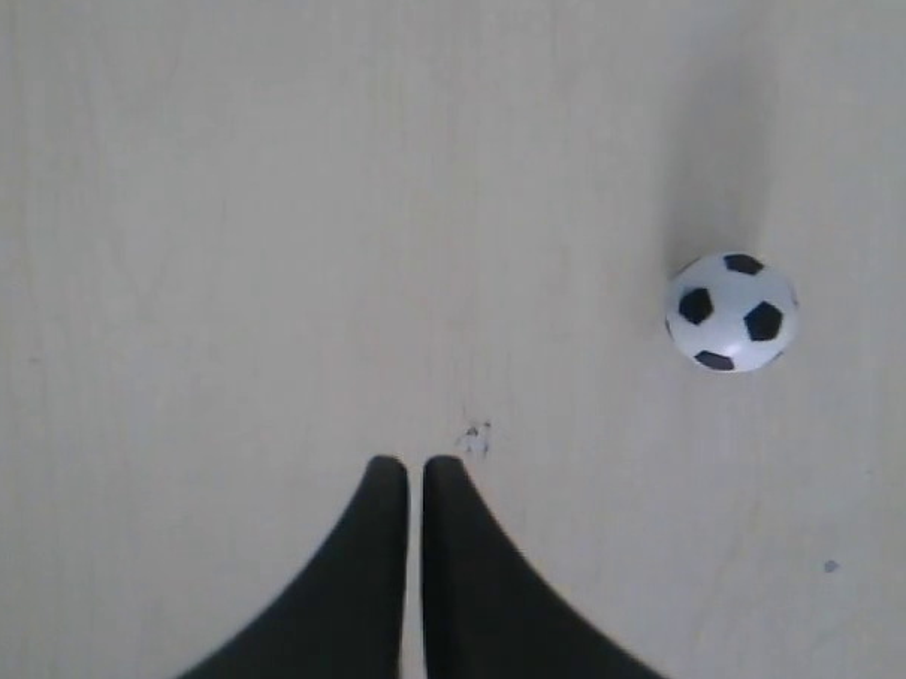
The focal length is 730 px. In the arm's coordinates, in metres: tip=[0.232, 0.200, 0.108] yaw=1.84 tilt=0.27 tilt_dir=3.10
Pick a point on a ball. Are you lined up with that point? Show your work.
Ball: at (730, 311)
Going straight down, the gripper lands at: (388, 379)
Offset right in the image ≈ 0.089 m
Offset up in the image ≈ 0.026 m
Image right, in the arm's axes = (cos(yaw), sin(yaw)) = (cos(1.84), sin(1.84)) = (-0.266, 0.964)
Image up, in the arm's axes = (-sin(yaw), cos(yaw)) = (-0.964, -0.266)
Move = offset right × image right + offset up × image up = 0.089 × (-0.266, 0.964) + 0.026 × (-0.964, -0.266) = (-0.049, 0.079) m
Goal = tip + move = (0.232, 0.200) + (-0.049, 0.079) = (0.183, 0.279) m
Distance to move = √((-0.049)² + 0.079²) = 0.093 m
Lined up (within 0.02 m)? 0.093 ≥ 0.02, so no
